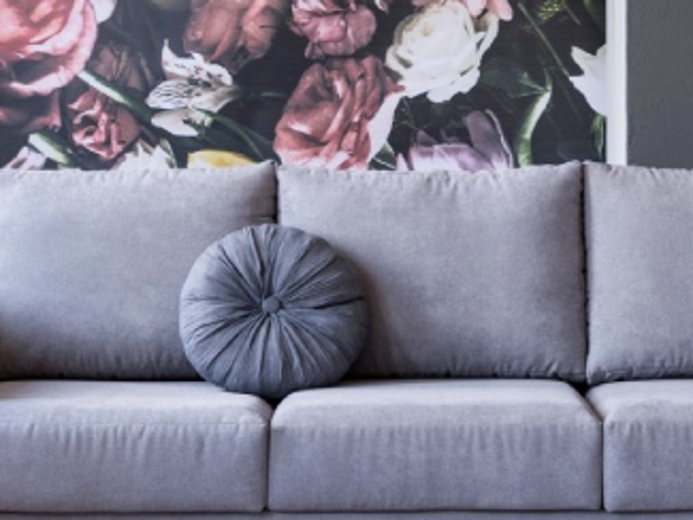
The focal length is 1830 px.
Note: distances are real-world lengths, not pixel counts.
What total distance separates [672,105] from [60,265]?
1.48 metres

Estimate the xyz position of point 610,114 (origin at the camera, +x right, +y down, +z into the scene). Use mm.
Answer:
(663, -366, 4564)

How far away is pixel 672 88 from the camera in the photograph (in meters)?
4.33

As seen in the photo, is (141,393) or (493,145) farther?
(493,145)

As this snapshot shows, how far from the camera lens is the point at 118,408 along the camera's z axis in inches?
139

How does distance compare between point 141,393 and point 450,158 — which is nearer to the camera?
point 141,393

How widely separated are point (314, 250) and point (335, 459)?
55cm

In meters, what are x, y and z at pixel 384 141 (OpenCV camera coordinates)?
(0.10, -0.30, 4.63)

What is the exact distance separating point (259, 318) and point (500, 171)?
674 mm

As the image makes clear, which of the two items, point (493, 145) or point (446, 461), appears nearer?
point (446, 461)

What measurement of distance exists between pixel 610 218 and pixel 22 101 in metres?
1.57

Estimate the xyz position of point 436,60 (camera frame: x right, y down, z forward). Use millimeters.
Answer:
(226, -503, 4606)

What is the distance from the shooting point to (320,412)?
11.6 ft

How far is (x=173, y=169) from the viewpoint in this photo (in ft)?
13.9

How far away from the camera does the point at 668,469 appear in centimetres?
348

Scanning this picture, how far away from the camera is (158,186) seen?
4089 millimetres

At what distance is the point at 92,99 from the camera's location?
15.2 ft

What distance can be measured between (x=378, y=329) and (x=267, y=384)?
1.06 ft

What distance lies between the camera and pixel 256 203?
4.07 meters

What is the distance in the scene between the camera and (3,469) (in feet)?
11.5

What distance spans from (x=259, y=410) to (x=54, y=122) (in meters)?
1.37
